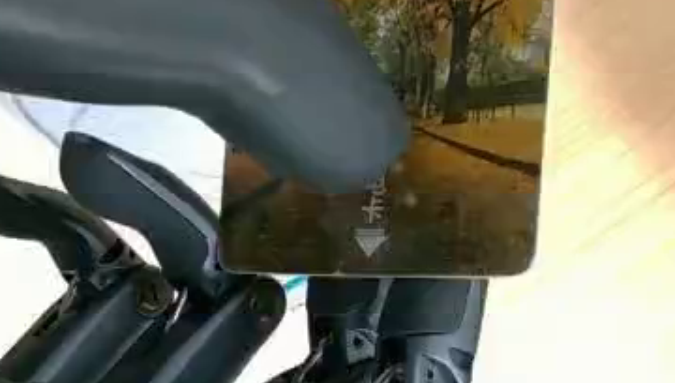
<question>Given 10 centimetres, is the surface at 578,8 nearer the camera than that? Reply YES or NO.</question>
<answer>NO</answer>
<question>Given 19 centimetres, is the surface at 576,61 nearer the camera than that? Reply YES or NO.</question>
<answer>NO</answer>
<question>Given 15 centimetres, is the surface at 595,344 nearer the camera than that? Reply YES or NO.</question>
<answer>NO</answer>
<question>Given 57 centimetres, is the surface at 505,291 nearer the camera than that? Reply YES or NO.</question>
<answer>YES</answer>
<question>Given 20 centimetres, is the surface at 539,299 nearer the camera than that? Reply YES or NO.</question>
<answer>NO</answer>
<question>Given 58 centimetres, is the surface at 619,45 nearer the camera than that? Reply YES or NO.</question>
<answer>YES</answer>
